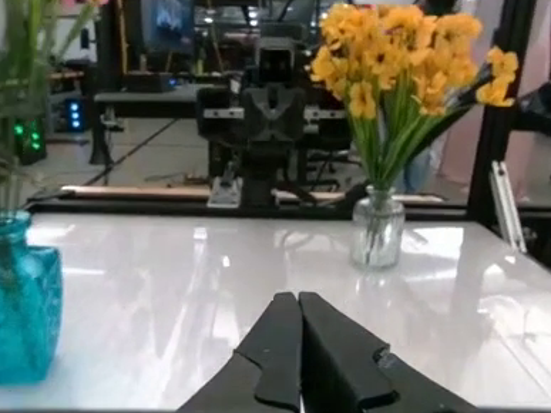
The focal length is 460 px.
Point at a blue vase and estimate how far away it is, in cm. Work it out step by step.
Position in the image: (4, 289)
Opposite edges: (2, 220), (2, 383)
Size in the image = 383 − 220 = 163 px
Real size ≈ 12.8 cm
Distance from the camera = focal length × real size / size in the image = 460 × 12.8 / 163 = 36.1 cm
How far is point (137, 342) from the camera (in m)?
0.41
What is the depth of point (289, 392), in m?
0.06
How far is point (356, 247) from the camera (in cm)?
58.2
